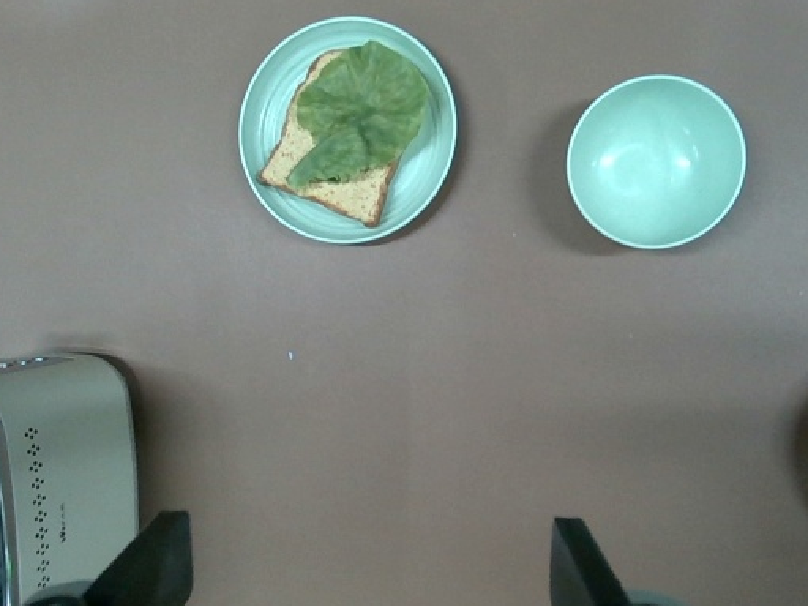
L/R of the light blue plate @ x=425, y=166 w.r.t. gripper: right
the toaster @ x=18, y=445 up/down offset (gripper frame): 5.9 centimetres down
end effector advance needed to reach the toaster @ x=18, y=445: 28.9 centimetres
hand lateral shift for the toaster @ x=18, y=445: 28.7 centimetres left
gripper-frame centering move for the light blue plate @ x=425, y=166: 2.3 centimetres right, 16.4 centimetres up
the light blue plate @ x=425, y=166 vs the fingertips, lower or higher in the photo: higher
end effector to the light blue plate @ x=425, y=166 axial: 39.7 centimetres
